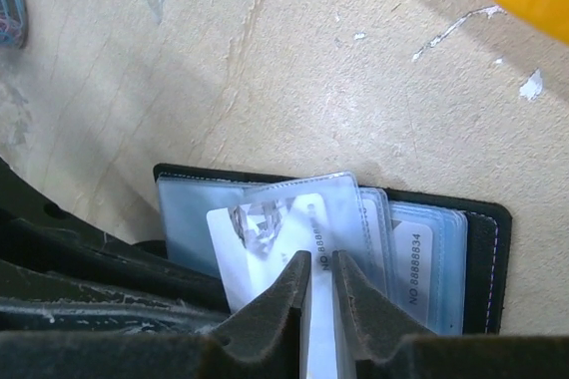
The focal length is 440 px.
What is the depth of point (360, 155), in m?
0.15
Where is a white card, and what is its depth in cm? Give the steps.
Pixel: (413, 234)
Edge pixels: (396, 273), (430, 273)
Span in pixels = 430 - 396 = 34 px
Physical span ≈ 1.1 cm
Distance = focal length * physical span / span in pixels = 440 * 1.1 / 34 = 14.2 cm
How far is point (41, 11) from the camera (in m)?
0.23
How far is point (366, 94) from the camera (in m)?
0.14
